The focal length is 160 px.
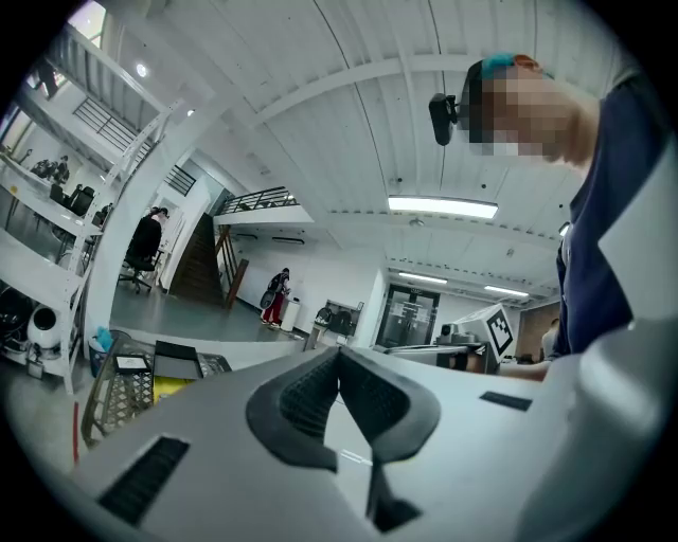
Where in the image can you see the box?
[168,382]

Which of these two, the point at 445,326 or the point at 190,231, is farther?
the point at 190,231

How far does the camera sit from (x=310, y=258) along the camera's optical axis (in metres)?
4.292

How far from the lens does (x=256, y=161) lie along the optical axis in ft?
19.071

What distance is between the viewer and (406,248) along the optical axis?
11.088 ft

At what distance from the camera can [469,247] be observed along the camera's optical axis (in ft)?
8.122

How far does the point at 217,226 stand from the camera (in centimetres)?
517.1

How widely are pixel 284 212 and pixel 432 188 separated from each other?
118.43 inches

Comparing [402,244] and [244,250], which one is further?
[244,250]

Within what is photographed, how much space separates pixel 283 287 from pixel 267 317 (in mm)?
816

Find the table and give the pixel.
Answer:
[119,394]

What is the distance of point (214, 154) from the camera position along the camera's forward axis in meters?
4.524

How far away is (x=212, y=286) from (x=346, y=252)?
3484 mm

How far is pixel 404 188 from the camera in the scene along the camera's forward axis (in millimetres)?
1897

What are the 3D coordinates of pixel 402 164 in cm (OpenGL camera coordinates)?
(73.2, 118.8, -155.9)

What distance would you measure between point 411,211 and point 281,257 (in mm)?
3797

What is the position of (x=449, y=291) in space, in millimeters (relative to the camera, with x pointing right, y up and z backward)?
(3715, -766, -4644)

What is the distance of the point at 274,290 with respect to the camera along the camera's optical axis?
361.3 cm
